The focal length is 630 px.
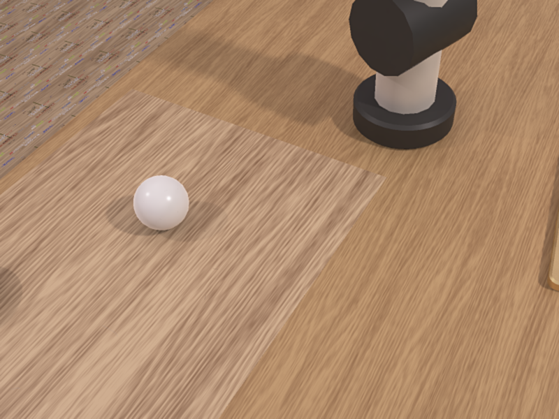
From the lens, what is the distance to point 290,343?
22.06 inches

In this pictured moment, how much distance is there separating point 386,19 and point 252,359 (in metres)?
0.357

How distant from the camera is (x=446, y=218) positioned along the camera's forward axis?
2.142ft

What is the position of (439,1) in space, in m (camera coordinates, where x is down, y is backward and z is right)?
(-0.207, -0.626, 0.159)

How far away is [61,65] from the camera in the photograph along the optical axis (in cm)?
243.8

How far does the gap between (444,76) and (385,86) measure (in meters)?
0.156

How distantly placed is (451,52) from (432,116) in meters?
0.198

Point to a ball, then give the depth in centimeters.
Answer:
(161,202), 62.5 centimeters

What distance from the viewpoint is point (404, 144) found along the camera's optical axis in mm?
721

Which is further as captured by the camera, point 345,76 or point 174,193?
point 345,76

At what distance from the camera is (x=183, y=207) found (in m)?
0.640

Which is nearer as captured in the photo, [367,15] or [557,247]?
[557,247]

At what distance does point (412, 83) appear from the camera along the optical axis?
692 mm

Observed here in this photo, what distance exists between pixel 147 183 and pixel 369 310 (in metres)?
0.254

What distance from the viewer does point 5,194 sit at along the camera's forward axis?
718mm

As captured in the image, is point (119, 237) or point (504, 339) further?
point (119, 237)

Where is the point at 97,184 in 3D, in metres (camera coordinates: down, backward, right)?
(-0.029, -0.721, -0.209)

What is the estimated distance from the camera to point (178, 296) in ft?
1.980
